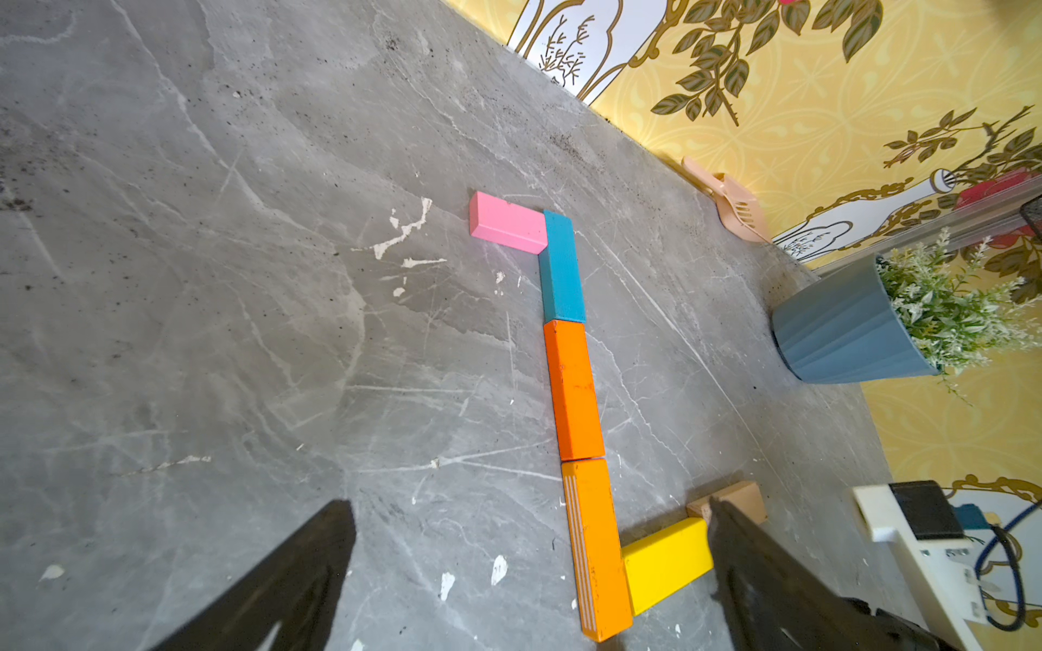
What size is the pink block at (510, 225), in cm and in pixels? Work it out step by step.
Physical size: about 6.3 cm
Edges: (470, 212), (547, 237)
Size in pixels = sqrt((547 - 470)^2 + (237 - 212)^2) = 81 px
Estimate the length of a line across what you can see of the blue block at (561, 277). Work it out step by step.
Physical size: about 8.8 cm
Edges: (555, 213), (565, 320)
Size in pixels = sqrt((565 - 555)^2 + (320 - 213)^2) = 107 px
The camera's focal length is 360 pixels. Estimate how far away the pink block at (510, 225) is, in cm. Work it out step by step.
Distance = focal length * physical size / size in pixels = 360 * 6.3 / 81 = 28.0 cm
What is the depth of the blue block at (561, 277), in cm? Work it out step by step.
Distance = focal length * physical size / size in pixels = 360 * 8.8 / 107 = 29.6 cm
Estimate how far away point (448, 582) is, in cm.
18.1
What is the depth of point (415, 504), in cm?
18.5
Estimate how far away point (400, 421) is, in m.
0.195
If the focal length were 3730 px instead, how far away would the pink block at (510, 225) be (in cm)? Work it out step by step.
Distance = focal length * physical size / size in pixels = 3730 * 6.3 / 81 = 290.1 cm
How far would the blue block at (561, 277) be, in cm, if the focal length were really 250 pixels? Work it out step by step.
Distance = focal length * physical size / size in pixels = 250 * 8.8 / 107 = 20.6 cm
